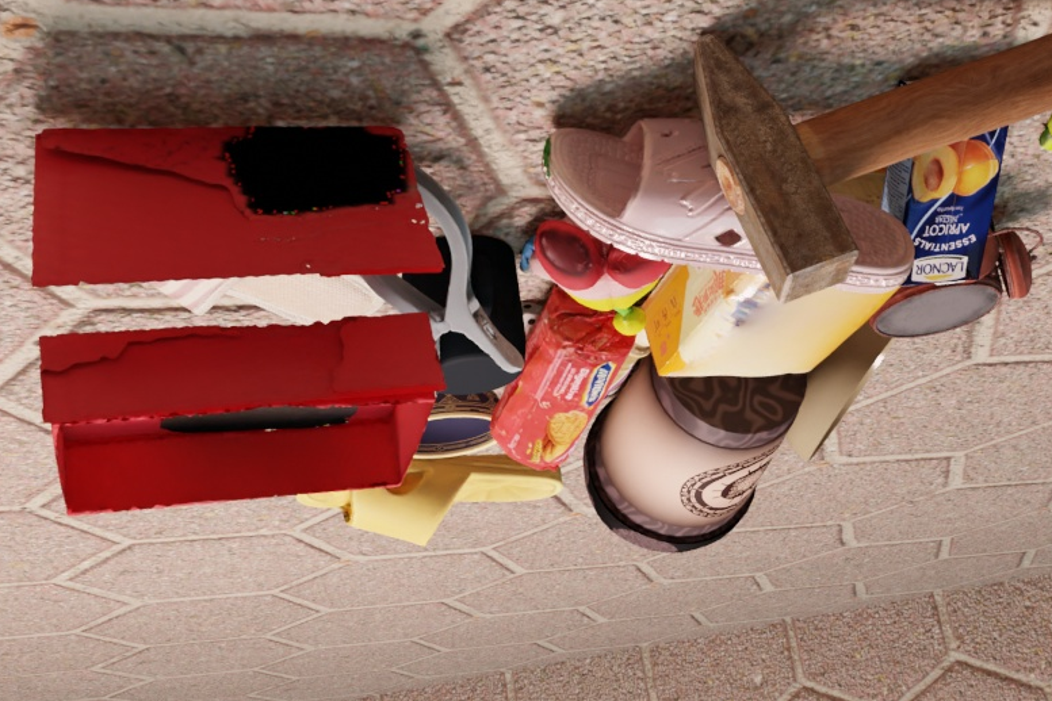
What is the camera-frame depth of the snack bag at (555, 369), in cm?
101.4
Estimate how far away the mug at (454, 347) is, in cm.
89.3
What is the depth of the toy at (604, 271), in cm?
88.7
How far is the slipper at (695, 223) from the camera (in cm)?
75.3
